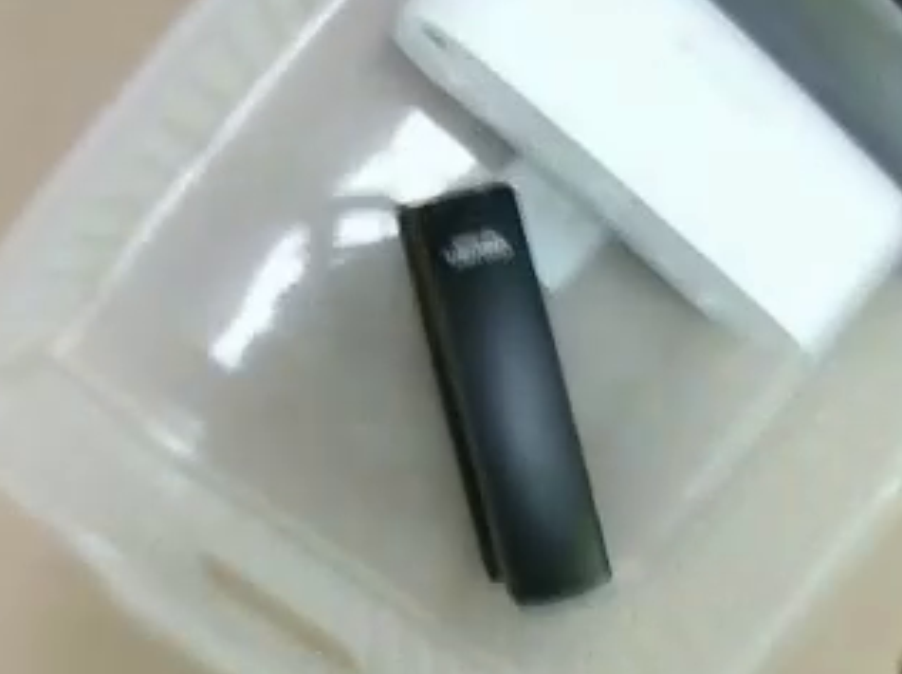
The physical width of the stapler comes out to 0.032m.
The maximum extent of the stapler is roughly 0.108m.
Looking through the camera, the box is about 0.231m away.
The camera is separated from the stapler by 0.264m.
